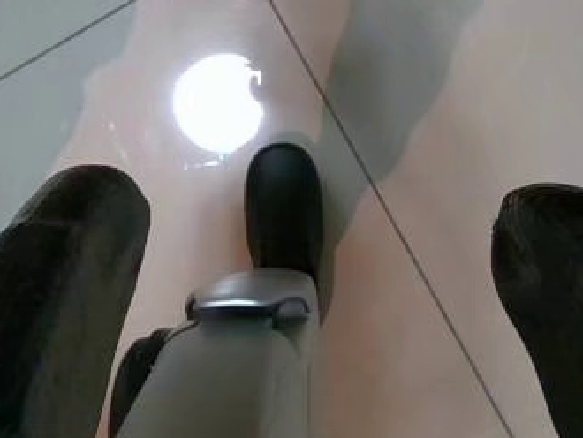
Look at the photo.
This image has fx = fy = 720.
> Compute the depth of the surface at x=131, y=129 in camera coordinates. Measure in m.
The surface at x=131, y=129 sits about 0.669 m away.
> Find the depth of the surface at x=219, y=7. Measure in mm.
Estimated at 642 mm.
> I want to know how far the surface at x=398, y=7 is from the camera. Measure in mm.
It's roughly 623 mm from the lens.
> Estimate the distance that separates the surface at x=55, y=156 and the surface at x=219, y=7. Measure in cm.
~21.6 cm
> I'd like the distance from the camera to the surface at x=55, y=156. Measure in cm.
The depth is 67.4 cm.
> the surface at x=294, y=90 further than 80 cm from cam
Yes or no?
No.
